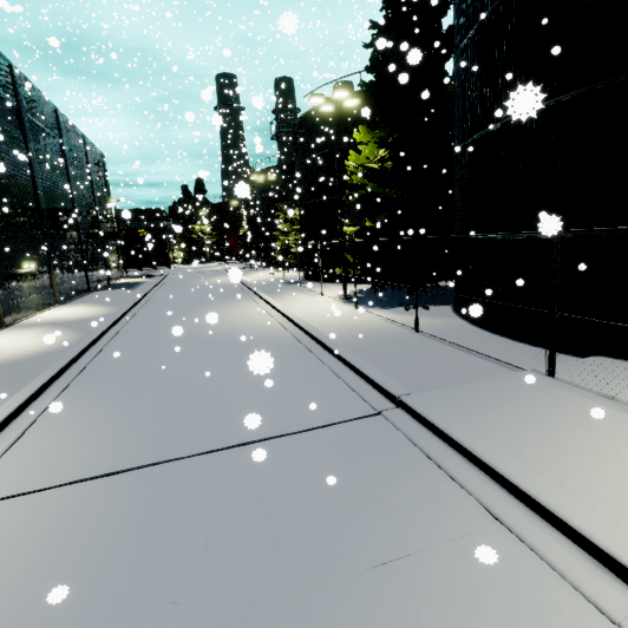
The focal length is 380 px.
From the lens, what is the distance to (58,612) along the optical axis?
3686mm

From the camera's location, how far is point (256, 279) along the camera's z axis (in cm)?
3694

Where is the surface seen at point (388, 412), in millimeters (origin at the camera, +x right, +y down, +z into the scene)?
(1411, 1838, 7020)

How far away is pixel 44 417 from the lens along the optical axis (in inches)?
325

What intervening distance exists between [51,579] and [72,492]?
1618 millimetres

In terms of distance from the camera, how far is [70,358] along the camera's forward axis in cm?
1175

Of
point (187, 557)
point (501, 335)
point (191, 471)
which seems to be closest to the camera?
point (187, 557)

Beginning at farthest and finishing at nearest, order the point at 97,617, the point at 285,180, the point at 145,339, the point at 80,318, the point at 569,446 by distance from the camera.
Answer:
the point at 285,180 > the point at 80,318 > the point at 145,339 > the point at 569,446 > the point at 97,617

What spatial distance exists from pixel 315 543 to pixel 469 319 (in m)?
10.9

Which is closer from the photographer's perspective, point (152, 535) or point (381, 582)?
point (381, 582)

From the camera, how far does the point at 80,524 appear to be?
486 cm

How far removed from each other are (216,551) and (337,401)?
402cm

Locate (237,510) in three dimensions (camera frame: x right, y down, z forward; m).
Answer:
(-0.96, 2.50, 4.86)

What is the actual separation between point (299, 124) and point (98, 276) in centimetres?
2478

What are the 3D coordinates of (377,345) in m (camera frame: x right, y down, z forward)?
(1.97, 0.96, 11.60)

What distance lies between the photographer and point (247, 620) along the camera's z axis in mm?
3434

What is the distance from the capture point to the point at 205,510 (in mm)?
4911

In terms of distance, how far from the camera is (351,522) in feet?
14.7

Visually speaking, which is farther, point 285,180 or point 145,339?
point 285,180

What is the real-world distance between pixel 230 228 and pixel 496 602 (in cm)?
8043

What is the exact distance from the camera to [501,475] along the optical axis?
4.73 m

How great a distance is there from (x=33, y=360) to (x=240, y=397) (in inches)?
384

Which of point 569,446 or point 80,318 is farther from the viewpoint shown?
point 80,318
